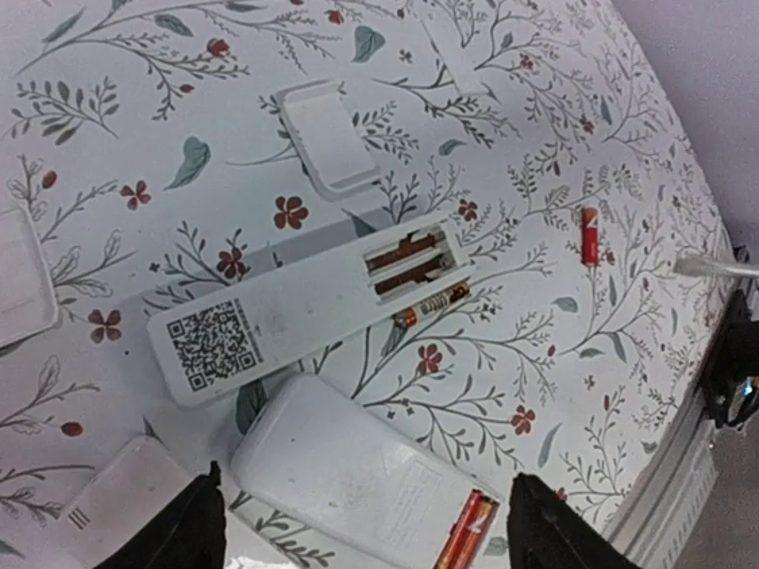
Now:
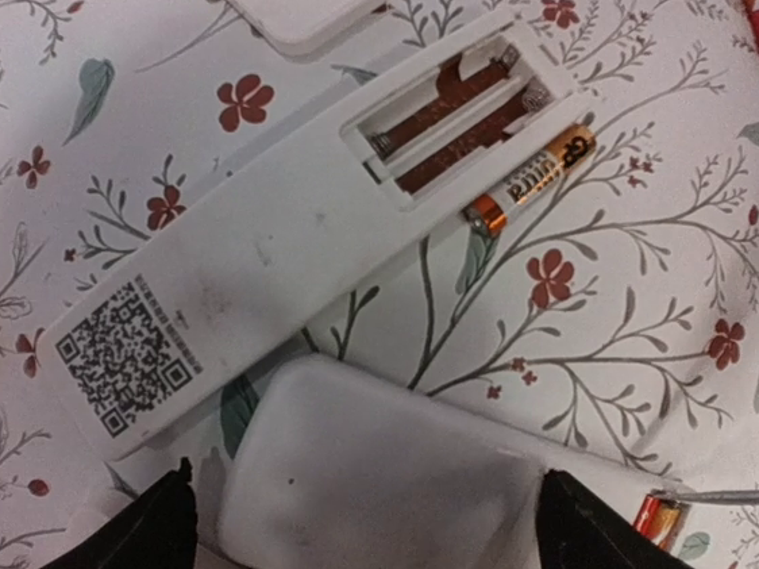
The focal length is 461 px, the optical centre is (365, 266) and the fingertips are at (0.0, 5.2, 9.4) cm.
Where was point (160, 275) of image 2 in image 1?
[249, 302]
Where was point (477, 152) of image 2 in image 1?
[411, 283]
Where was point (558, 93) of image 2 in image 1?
[459, 263]
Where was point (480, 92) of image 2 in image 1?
[418, 251]
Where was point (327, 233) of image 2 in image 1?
[341, 305]
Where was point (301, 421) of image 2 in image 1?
[305, 403]
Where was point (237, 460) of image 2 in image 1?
[260, 422]
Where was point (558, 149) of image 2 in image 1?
[450, 291]
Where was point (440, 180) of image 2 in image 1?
[393, 293]
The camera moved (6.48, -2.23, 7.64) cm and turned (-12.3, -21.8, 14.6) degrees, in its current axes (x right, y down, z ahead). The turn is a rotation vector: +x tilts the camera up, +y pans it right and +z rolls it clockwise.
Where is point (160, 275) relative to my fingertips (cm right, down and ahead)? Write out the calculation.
Match in image 1: (249, 302)
Lens distortion: small
With the camera's turn undone = (249, 302) rotated by (12.3, 21.8, -14.6) degrees = (426, 208)
Shift in x = 426 - 160 = 266 px
Pixels from centre = 426 - 365 = 61 px
Depth = (focal length * move right - pixels from centre * move ahead) / shift = (461 * 6.48 - 61 * 7.64) / 266 = (2987.28 - 466.04) / 266 = 2521.24 / 266 = 9.5 cm
Right of the camera ~ -4.5 cm
Down from the camera ~ 0.2 cm
Offset = (right, down, depth) - fingertips = (-4.5, 0.2, 9.5) - (0.0, 5.2, 9.4) = (-4.5, -5.0, 0.1) cm
Between the fingers? no
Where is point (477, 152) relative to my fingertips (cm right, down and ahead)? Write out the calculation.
Match in image 1: (411, 283)
Lens distortion: small
With the camera's turn undone = (411, 283) rotated by (12.3, 21.8, -14.6) degrees = (596, 140)
Shift in x = 596 - 477 = 119 px
Pixels from centre = 596 - 365 = 231 px
Depth = (focal length * move right - pixels from centre * move ahead) / shift = (461 * 6.48 - 231 * 7.64) / 119 = (2987.28 - 1764.84) / 119 = 1222.44 / 119 = 10.3 cm
Right of the camera ~ 2.6 cm
Down from the camera ~ -2.7 cm
Offset = (right, down, depth) - fingertips = (2.6, -2.7, 10.3) - (0.0, 5.2, 9.4) = (2.6, -7.9, 0.9) cm
Between the fingers? no
